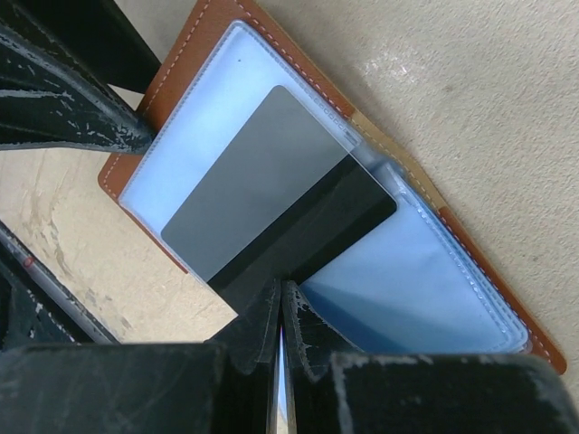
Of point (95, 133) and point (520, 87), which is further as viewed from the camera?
point (95, 133)

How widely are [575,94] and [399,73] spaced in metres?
0.048

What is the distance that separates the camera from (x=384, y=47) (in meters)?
0.127

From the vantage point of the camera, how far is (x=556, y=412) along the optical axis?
30mm

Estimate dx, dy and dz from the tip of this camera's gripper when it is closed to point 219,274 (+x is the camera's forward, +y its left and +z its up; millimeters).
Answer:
(10, 25, 5)

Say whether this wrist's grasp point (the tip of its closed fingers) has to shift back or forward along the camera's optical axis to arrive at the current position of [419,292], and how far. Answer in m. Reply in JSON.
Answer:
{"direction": "back", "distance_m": 0.026}

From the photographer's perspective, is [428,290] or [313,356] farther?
[428,290]

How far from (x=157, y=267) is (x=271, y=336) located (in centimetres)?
13.9

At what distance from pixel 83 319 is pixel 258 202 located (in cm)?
20.0

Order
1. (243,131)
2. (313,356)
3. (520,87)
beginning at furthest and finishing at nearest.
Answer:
(243,131)
(520,87)
(313,356)

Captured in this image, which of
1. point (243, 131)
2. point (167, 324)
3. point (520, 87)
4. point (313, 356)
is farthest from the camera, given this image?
point (167, 324)

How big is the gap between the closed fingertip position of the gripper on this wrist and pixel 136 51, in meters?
0.106

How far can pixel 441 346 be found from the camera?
0.393ft

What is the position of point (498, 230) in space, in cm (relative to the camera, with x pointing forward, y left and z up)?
(11.9, -6.3, -0.4)

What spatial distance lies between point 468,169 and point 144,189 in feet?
0.384

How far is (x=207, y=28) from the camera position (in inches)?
4.82

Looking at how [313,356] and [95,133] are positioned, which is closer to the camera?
[313,356]

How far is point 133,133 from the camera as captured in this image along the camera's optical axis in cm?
13.7

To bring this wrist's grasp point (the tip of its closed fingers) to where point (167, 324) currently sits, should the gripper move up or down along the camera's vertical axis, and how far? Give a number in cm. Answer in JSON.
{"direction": "down", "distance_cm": 3.1}

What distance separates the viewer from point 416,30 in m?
0.121

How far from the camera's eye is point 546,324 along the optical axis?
0.116 metres

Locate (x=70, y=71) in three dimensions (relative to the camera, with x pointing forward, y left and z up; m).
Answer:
(0.112, 0.063, 0.042)

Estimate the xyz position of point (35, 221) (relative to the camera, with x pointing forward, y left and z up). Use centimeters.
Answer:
(27.6, 18.1, -0.4)

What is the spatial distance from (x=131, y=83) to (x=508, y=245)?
15.0cm

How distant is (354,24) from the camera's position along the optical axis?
13.1cm

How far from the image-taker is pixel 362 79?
0.133 meters

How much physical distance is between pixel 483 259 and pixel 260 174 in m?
0.076
